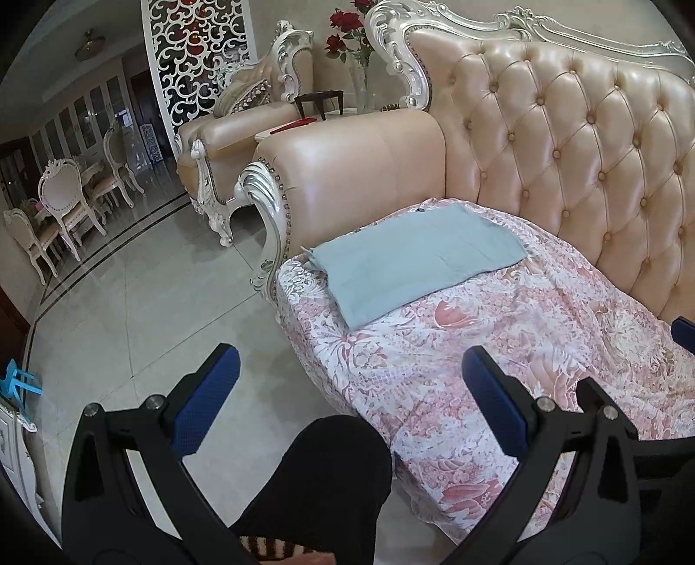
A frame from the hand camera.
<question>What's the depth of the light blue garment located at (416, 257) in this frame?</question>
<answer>43.7 cm</answer>
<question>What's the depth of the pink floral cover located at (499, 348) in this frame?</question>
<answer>30.1 cm</answer>
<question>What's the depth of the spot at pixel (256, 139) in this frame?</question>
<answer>102.6 cm</answer>
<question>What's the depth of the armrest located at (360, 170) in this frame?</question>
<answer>51.6 cm</answer>
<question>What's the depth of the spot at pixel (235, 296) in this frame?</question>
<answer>119.6 cm</answer>
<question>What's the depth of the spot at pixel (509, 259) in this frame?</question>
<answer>41.1 cm</answer>
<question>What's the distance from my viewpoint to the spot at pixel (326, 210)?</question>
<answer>51.4 cm</answer>
